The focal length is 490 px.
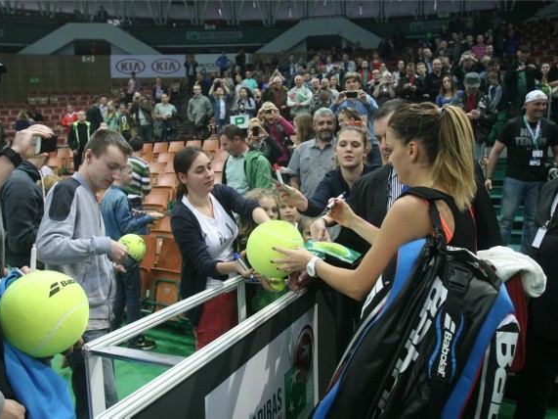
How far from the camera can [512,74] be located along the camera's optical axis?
8426mm

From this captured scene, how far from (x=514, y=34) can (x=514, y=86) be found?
690 centimetres

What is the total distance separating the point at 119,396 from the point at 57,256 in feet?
5.29

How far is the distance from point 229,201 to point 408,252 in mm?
1502

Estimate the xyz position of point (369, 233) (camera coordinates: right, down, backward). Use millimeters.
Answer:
(364, 96, -1978)

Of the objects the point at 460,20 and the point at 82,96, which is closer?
the point at 460,20

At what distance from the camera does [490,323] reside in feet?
4.25

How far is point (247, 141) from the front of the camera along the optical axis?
17.5ft

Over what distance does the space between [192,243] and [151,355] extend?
785 millimetres

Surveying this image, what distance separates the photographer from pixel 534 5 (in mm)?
19473

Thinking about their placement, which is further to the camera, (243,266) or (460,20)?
(460,20)

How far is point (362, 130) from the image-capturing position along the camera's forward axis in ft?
9.41

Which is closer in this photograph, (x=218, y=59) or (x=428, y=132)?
(x=428, y=132)

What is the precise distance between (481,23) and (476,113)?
1058 centimetres

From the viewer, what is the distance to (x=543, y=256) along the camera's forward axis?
2389 mm

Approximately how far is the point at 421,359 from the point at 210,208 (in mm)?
1504

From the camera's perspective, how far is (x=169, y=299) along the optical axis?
4.87 m

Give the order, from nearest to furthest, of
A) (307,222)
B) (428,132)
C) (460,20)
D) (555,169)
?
(428,132) → (307,222) → (555,169) → (460,20)

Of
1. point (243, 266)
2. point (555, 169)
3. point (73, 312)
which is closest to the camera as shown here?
point (73, 312)

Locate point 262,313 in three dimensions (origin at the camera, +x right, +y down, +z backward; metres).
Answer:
(-0.06, 0.37, -1.75)

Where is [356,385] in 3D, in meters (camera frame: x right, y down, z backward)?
(0.21, 0.48, -1.34)

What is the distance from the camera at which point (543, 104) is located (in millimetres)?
5037

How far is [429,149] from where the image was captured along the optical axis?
5.15ft
